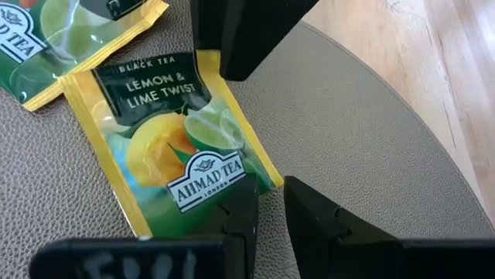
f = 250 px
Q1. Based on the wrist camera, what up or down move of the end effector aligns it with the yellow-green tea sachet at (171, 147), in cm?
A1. 2.0cm up.

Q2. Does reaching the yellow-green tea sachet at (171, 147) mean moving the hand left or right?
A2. Left.

